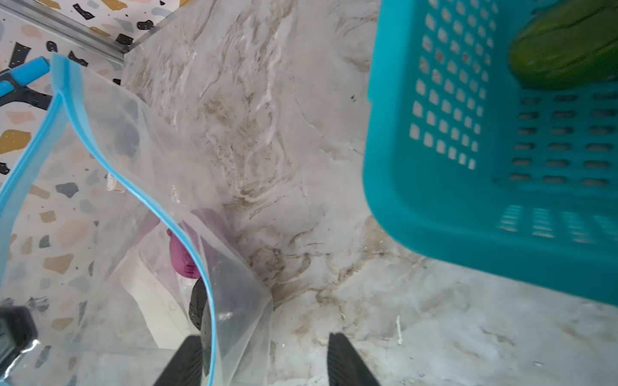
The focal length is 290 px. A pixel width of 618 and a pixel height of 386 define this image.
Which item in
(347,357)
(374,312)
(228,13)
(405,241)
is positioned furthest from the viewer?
(228,13)

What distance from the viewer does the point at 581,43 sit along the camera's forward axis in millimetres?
156

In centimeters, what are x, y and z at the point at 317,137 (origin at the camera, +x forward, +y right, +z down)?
(28.6, 0.6, -5.1)

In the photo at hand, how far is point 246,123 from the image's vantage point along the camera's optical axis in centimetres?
34.5

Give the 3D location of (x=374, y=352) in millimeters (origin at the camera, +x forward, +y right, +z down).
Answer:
(233, 47, 113)

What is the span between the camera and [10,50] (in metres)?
0.481

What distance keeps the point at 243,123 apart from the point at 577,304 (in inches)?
12.25

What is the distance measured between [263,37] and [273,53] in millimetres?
33

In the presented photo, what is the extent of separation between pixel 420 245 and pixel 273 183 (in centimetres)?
20.5

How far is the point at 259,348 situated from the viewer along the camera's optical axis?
0.276 metres

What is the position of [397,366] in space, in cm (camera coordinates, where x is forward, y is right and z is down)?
(22.4, 6.1, 11.6)

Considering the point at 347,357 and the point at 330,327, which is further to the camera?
the point at 330,327

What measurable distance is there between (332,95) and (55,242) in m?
0.629

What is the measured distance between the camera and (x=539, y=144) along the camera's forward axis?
7.77 inches

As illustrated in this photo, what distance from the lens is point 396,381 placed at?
0.223m

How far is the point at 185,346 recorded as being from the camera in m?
0.081

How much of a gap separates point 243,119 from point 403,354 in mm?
274

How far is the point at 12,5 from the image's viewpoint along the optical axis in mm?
469

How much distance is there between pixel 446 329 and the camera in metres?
0.211

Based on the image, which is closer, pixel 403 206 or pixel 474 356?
pixel 403 206

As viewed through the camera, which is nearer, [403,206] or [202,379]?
[403,206]

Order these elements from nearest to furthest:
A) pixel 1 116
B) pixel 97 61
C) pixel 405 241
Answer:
pixel 405 241 → pixel 1 116 → pixel 97 61

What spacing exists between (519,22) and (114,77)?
2.521 feet
